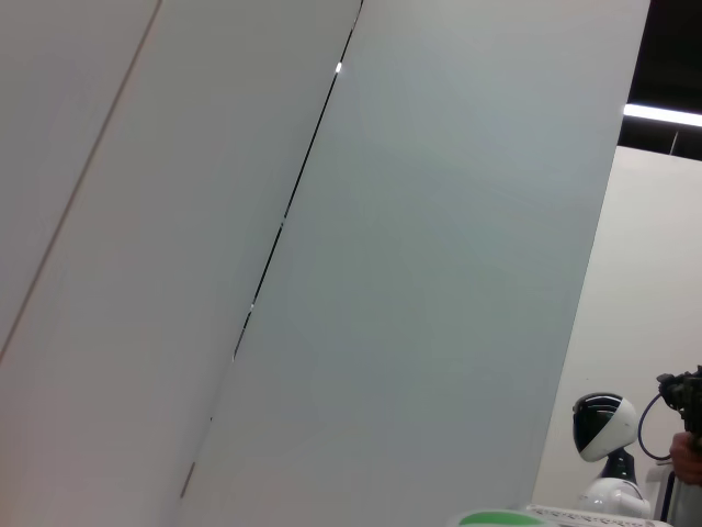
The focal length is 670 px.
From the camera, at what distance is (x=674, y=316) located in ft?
8.157

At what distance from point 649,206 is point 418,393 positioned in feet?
7.064

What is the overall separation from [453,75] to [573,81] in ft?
0.528

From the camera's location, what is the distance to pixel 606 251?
2.597m

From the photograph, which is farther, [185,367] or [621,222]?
[621,222]

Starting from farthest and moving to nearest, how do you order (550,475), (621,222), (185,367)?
(621,222) → (550,475) → (185,367)

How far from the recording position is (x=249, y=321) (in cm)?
87.9

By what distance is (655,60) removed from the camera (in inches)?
142.87

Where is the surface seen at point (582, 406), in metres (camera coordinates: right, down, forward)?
(0.750, 0.440, 2.109)

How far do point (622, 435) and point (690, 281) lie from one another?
810mm

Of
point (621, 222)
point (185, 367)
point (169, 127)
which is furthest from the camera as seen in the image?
point (621, 222)

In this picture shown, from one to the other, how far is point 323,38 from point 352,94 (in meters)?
0.096

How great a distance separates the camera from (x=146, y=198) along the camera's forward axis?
59.6cm

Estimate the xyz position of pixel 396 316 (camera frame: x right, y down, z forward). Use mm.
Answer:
(68, 65, 854)

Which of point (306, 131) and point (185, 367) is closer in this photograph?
point (185, 367)

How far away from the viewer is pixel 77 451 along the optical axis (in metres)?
0.597

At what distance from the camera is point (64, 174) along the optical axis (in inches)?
19.40

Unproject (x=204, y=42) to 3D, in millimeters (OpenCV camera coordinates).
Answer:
(-129, -209, 626)

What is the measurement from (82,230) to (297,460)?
1.392 ft

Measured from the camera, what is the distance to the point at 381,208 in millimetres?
901

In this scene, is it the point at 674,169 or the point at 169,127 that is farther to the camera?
the point at 674,169

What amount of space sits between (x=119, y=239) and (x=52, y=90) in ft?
0.488

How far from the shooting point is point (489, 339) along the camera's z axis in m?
0.830
